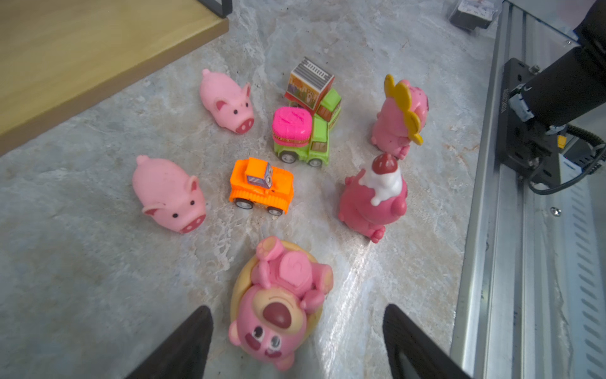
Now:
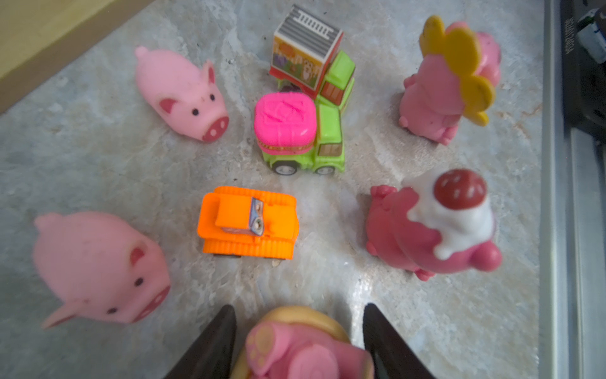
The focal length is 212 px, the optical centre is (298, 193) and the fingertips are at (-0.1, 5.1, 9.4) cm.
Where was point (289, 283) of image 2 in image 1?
[282, 231]
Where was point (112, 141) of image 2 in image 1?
[175, 124]
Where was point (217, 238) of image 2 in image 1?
[242, 186]
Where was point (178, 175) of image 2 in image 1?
[215, 152]
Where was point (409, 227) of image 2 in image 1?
[359, 190]
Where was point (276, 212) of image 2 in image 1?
[280, 177]
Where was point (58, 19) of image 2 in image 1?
[153, 46]
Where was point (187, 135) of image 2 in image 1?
[226, 127]
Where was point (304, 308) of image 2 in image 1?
[291, 242]
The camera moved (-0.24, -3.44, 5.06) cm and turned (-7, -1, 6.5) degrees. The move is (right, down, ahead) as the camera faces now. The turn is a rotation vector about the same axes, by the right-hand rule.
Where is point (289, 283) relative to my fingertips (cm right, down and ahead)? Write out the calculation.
In image 1: (282, 231)
Lens distortion: small
Corrected for the turn = (282, 231) rotated by (7, 1, -6.5) degrees = (289, 206)
Shift in y = 206 - 283 = -77 px
Pixels from centre = 206 - 193 = 13 px
Depth = (focal length * move down - pixels from centre * move ahead) / shift = (212 * (-3.44) - 13 * 5.06) / (-77) = (-729.28 - 65.78) / (-77) = -795.06 / (-77) = 10.3 cm
Right of the camera: about -0.4 cm
Down from the camera: about 4.0 cm
From the fingertips = (right, down, depth) - fingertips = (-0.4, 4.0, 10.3) - (-0.1, 5.1, 9.4) = (-0.3, -1.1, 0.9) cm
If I closed now, would that point be between the fingertips? maybe
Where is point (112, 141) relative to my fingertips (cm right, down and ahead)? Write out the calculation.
In image 1: (175, 124)
Lens distortion: small
Corrected for the turn = (175, 124) rotated by (7, 1, -6.5) degrees = (166, 110)
Shift in x = 166 - 112 = 54 px
Pixels from centre = 166 - 298 = -132 px
Depth = (focal length * move right - pixels from centre * move ahead) / shift = (212 * (-0.24) - (-132) * 5.06) / 54 = (-50.88 - (-667.92)) / 54 = 617.04 / 54 = 11.4 cm
Right of the camera = (x - centre x) * depth / focal length = (112 - 298) * 11.4 / 212 = -10.0 cm
Down from the camera = (y - centre y) * depth / focal length = (141 - 193) * 11.4 / 212 = -2.8 cm
From the fingertips = (right, down, depth) - fingertips = (-10.0, -2.8, 11.4) - (-0.1, 5.1, 9.4) = (-9.9, -7.9, 2.0) cm
If I closed now, would that point be between the fingertips? no
